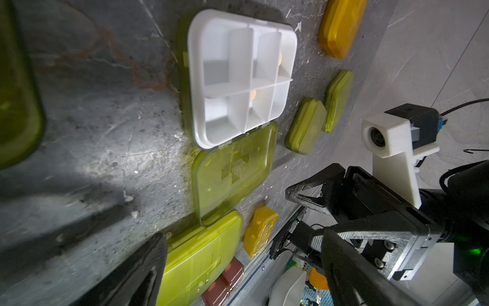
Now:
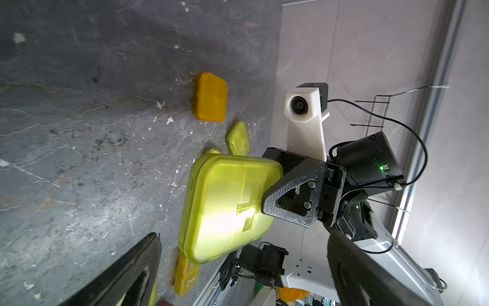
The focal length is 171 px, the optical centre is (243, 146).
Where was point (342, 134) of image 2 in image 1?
[466, 124]
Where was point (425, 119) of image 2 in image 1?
out of view
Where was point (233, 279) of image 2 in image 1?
[278, 251]
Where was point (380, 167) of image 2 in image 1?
moved
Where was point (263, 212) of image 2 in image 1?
moved
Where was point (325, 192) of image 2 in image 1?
moved
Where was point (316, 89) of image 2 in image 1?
moved
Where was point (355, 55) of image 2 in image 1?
out of view
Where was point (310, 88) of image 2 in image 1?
moved
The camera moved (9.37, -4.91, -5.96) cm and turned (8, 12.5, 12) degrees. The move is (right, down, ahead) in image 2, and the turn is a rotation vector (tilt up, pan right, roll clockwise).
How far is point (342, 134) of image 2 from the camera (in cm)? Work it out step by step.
Same point in image 1: (466, 124)
Lens distortion: small
With the camera's turn undone = (466, 124) rotated by (-8, -12.5, -12) degrees = (379, 117)
Parallax in x = 379 - 342 = 37 px
Pixels from centre = 379 - 243 = 136 px
Depth = (focal length · move right - pixels from centre · move ahead) / parallax = (171 · 9.37 - 136 · (-5.96)) / 37 = (1602.27 - (-810.56)) / 37 = 2412.83 / 37 = 65.2 cm
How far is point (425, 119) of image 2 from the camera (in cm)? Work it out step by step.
Same point in image 1: out of view, so can't triangulate
Estimated depth ≈ 50.7 cm
